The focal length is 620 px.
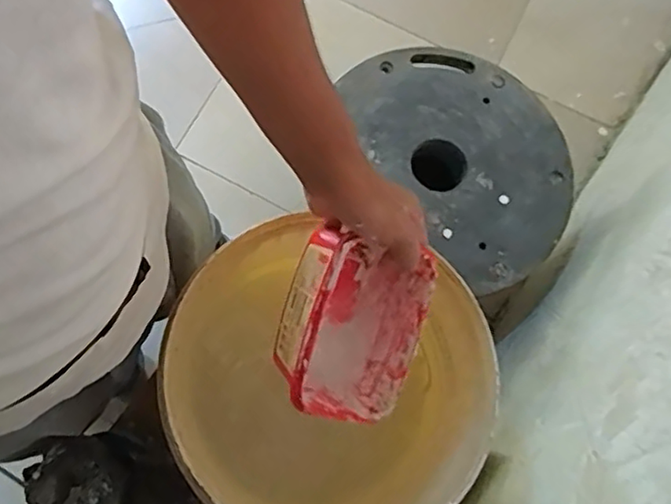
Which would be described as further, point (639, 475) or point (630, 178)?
point (630, 178)

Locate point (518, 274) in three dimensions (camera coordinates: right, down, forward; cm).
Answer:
(31.1, 3.7, 112.5)

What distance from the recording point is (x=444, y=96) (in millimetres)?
1212

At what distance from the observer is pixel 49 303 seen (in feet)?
1.01

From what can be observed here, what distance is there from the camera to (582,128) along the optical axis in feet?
5.52

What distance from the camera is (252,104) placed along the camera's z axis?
45.1 centimetres

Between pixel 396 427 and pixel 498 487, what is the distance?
241mm

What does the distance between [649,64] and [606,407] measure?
126.7 cm

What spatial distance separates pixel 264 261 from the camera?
2.213 ft

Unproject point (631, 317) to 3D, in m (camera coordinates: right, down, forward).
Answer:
(0.393, 0.087, 0.897)

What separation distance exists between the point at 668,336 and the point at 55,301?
71.4 centimetres

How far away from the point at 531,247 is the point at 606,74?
822mm

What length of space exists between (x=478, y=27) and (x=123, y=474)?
1547 millimetres

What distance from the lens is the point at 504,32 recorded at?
1.74m

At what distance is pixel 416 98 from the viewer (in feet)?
3.94

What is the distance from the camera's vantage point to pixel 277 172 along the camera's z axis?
4.867 feet

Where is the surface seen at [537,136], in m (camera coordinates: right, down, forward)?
(0.372, -0.218, 1.210)

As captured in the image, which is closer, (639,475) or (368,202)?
(368,202)

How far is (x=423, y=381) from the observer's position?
75.4 centimetres

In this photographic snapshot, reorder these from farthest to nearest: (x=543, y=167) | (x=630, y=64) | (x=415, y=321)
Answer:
(x=630, y=64) > (x=543, y=167) > (x=415, y=321)

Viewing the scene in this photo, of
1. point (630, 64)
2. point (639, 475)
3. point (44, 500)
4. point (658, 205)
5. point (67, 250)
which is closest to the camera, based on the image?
point (67, 250)

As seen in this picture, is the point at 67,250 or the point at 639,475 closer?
the point at 67,250

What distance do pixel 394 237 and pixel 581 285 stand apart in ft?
2.54
